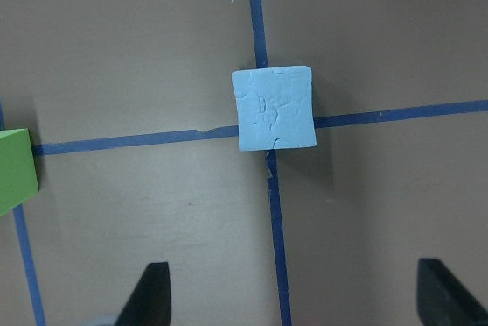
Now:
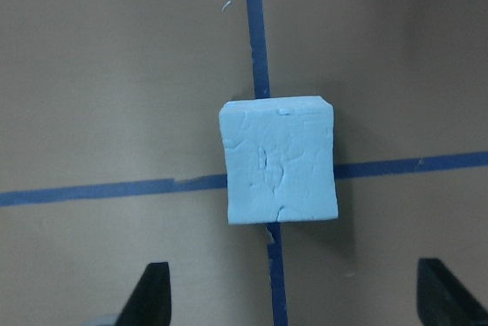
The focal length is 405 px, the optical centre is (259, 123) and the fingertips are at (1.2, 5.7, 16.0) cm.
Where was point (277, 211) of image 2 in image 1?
[273, 142]
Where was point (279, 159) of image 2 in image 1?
[274, 105]
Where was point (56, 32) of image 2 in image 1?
[106, 21]
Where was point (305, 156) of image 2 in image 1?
[292, 103]
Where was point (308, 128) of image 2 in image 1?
[294, 83]
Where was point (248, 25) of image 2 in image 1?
[251, 14]
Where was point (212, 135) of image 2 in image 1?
[224, 96]
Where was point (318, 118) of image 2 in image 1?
[301, 76]
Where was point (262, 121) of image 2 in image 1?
[262, 78]
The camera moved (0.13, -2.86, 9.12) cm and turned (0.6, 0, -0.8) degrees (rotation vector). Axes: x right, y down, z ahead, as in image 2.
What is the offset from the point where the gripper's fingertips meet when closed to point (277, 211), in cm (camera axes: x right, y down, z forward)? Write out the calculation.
In image 1: (273, 142)
Lens distortion: small
Corrected for the turn = (273, 142) rotated by (-0.6, 0, 0.8) degrees = (273, 146)
Shift in y = 146 − 211 = -65 px
Pixels from centre = 146 − 123 = 23 px
Depth = (focal length × move down − pixels from centre × move ahead) ÷ shift = (405 × (-2.86) − 23 × 9.12) ÷ (-65) = (-1158.3 − 209.76) ÷ (-65) = -1368.06 ÷ (-65) = 21.0 cm
Right of the camera = (x − centre x) × depth ÷ focal length = (277 − 259) × 21.0 ÷ 405 = 0.9 cm
Down from the camera = (y − centre y) × depth ÷ focal length = (211 − 123) × 21.0 ÷ 405 = 4.6 cm
Offset = (right, down, depth) − fingertips = (0.9, 4.6, 21.0) − (1.2, 5.7, 16.0) = (-0.3, -1.1, 5.0) cm
Between the fingers? no
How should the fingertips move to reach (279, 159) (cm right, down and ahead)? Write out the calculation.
In image 1: (274, 105)
Lens distortion: small
Corrected for the turn = (274, 105) rotated by (-0.6, 0, 0.8) degrees = (274, 109)
Shift in y = 109 − 159 = -50 px
Pixels from centre = 109 − 123 = -14 px
Depth = (focal length × move down − pixels from centre × move ahead) ÷ shift = (405 × (-2.86) − (-14) × 9.12) ÷ (-50) = (-1158.3 − (-127.68)) ÷ (-50) = -1030.62 ÷ (-50) = 20.6 cm
Right of the camera = (x − centre x) × depth ÷ focal length = (279 − 259) × 20.6 ÷ 405 = 1.0 cm
Down from the camera = (y − centre y) × depth ÷ focal length = (159 − 123) × 20.6 ÷ 405 = 1.8 cm
Offset = (right, down, depth) − fingertips = (1.0, 1.8, 20.6) − (1.2, 5.7, 16.0) = (-0.2, -3.9, 4.6) cm
Between the fingers? no
